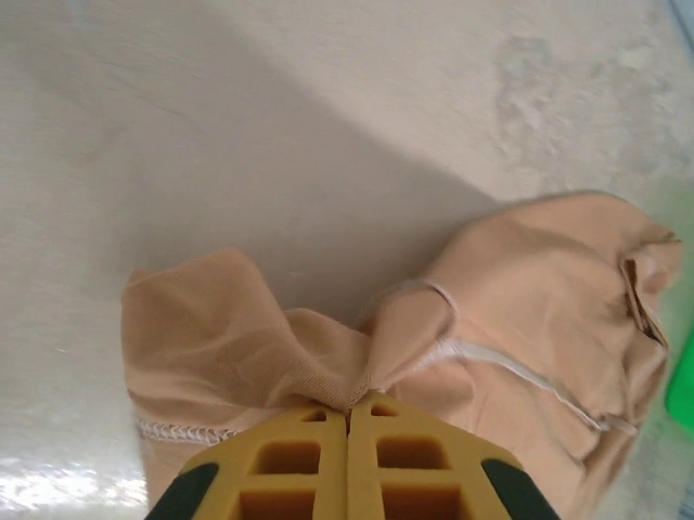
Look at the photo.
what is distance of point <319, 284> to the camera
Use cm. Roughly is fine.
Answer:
21 centimetres
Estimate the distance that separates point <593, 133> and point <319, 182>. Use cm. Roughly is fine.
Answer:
25 centimetres
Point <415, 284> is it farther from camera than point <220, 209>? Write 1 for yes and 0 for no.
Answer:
1
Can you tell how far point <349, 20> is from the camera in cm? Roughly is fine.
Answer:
20 centimetres
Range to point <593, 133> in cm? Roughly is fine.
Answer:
32 centimetres
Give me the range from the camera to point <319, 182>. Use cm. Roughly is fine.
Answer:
20 centimetres
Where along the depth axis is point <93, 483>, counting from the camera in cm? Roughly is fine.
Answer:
17 centimetres
